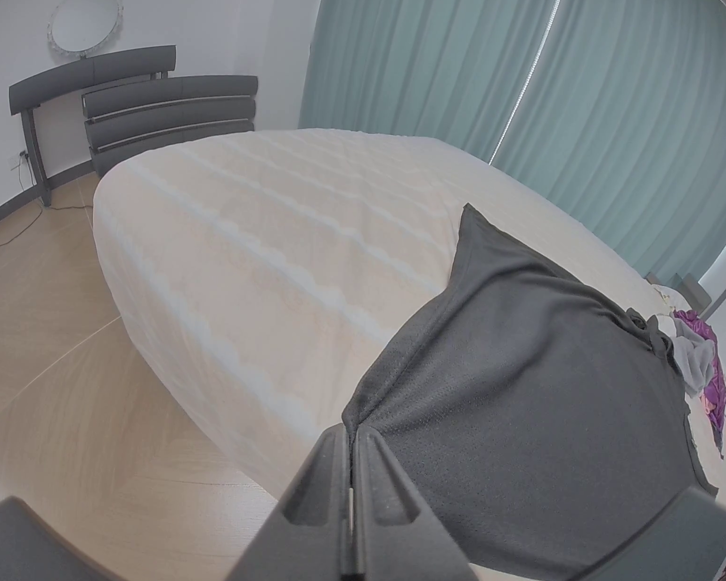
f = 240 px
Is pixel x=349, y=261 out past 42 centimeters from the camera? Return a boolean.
False
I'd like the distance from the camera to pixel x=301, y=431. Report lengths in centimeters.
Approx. 11.6 centimeters.
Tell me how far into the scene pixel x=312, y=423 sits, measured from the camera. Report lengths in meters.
Approx. 0.117 meters.
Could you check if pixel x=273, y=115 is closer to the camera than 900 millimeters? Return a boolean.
False
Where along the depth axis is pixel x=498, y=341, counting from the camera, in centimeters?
Approx. 17.0 centimeters.
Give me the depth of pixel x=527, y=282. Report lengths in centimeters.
Approx. 24.4 centimeters.
